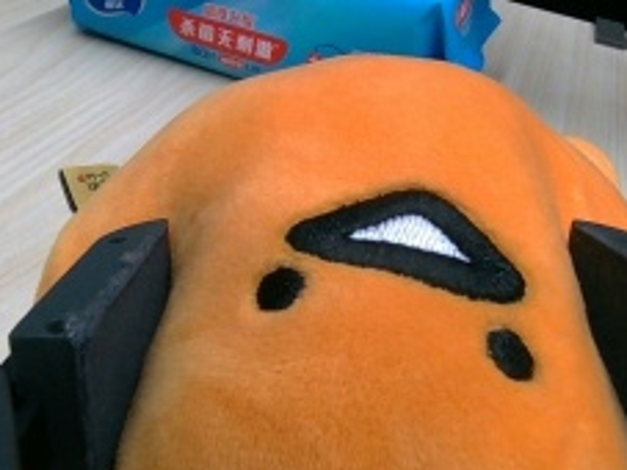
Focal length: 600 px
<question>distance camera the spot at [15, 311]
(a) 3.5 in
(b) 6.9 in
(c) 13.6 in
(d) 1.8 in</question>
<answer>b</answer>
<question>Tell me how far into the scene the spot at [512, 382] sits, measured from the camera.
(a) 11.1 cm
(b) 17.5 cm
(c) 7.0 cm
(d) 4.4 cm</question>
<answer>c</answer>
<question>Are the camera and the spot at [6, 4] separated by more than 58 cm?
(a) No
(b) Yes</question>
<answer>a</answer>
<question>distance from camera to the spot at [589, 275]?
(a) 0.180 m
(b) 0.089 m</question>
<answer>b</answer>
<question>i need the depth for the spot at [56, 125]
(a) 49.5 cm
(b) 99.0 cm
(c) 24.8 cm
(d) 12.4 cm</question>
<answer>c</answer>
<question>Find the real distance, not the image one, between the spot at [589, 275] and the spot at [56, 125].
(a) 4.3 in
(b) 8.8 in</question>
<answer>b</answer>
